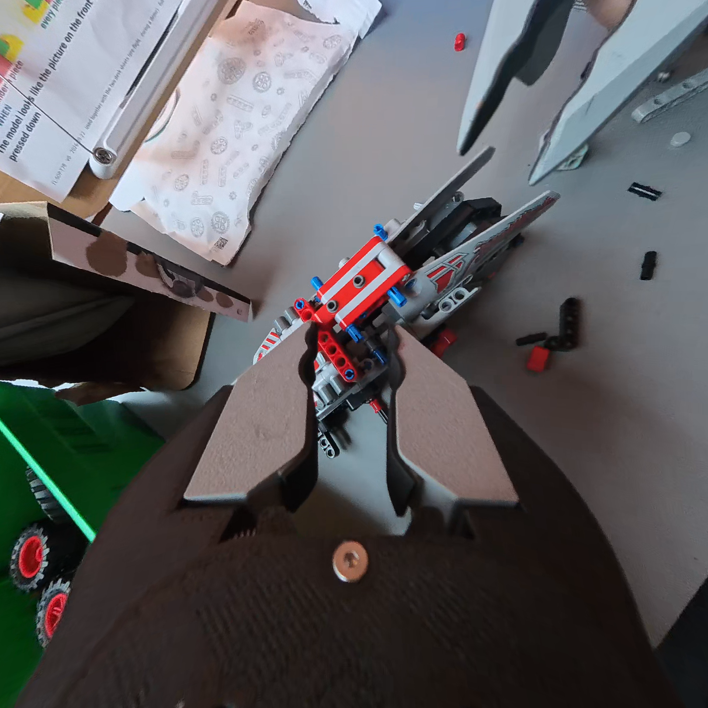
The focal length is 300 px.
Am I right that the point at x=327, y=31 is closer to the camera than the point at x=293, y=434, or not? No.
Could you work out the distance between the point at x=475, y=355 and the point at x=390, y=434? Round it. About 14cm, straight-line.
I'm trying to tell which is farther from the camera, the point at x=604, y=96 or the point at x=410, y=9. The farther one is the point at x=410, y=9.
How far away does the point at x=475, y=355 sit from the point where this was shot? Round it. Looks like 20cm.
For this image, determine the depth of the point at x=390, y=434. Round it. Its depth is about 8cm.
